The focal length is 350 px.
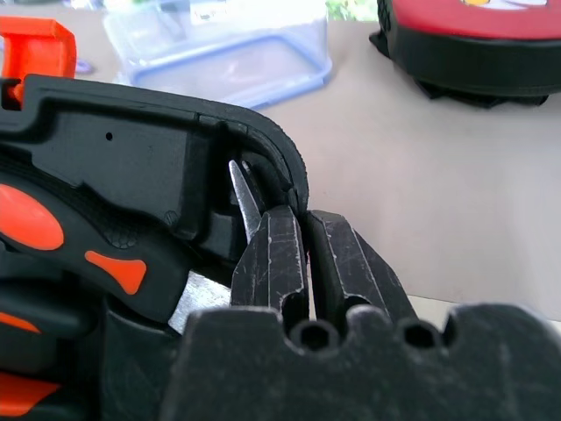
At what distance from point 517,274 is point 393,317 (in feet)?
0.559

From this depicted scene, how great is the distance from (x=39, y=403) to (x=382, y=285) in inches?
6.19

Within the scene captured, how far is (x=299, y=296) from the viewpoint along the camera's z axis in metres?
0.065

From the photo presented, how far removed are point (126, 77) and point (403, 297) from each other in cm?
34.3

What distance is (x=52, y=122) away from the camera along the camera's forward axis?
5.04 inches

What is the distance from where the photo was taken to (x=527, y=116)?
0.273 meters

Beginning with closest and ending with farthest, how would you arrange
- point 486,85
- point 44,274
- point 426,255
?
point 44,274 → point 426,255 → point 486,85

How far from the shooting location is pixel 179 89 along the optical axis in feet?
1.047

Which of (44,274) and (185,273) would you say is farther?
(44,274)

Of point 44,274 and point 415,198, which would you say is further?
point 415,198

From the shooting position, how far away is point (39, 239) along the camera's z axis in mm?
129

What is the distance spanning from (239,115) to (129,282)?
7.4 centimetres

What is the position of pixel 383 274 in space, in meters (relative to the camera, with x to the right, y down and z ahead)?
(0.022, 0.013, 0.072)

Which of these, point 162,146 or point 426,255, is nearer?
point 162,146

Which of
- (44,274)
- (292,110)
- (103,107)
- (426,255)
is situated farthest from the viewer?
(292,110)

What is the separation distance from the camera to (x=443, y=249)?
203mm

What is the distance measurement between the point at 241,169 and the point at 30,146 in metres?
0.081

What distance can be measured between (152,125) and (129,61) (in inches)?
9.91

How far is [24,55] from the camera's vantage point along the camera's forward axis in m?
0.135

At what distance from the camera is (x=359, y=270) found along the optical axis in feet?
0.235

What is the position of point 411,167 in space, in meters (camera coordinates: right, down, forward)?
(0.096, -0.030, 0.246)

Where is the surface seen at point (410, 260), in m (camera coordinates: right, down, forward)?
(0.078, 0.029, 0.200)

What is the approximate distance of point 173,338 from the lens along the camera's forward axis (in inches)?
5.30
